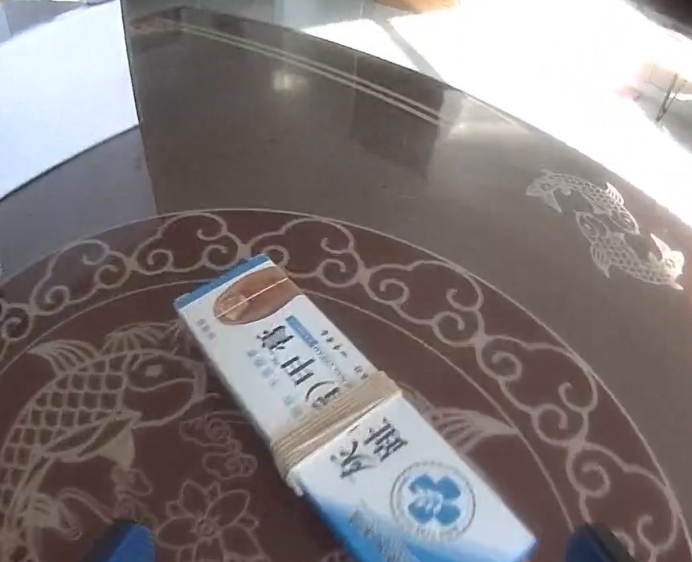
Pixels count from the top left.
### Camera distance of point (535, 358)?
about 20.1 centimetres

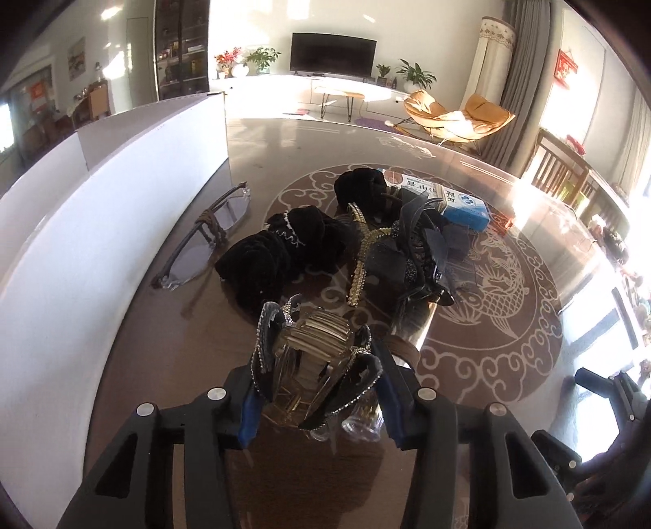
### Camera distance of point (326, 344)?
about 8.9 centimetres

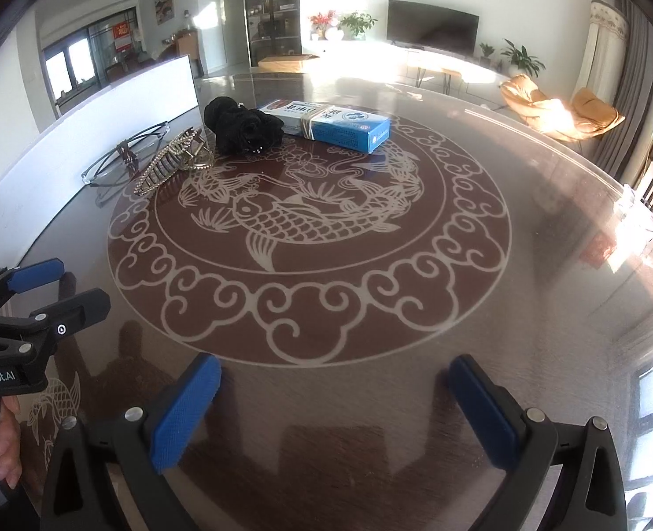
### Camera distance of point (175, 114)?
about 33.7 centimetres

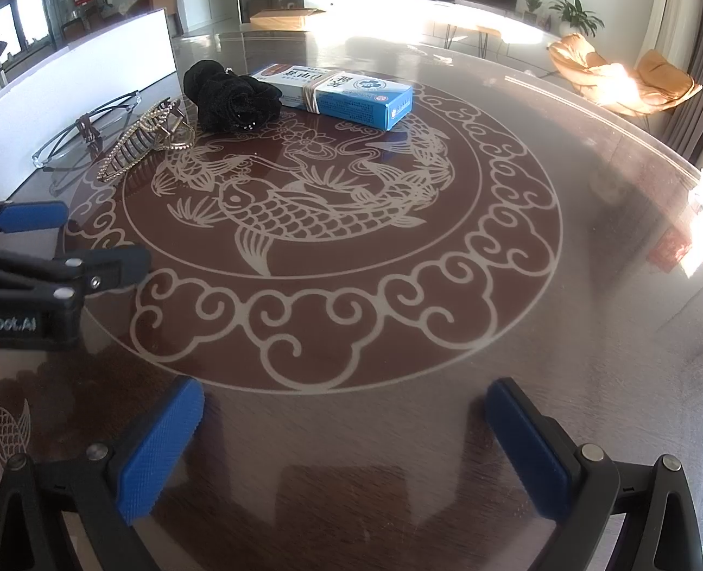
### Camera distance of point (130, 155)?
about 20.4 centimetres

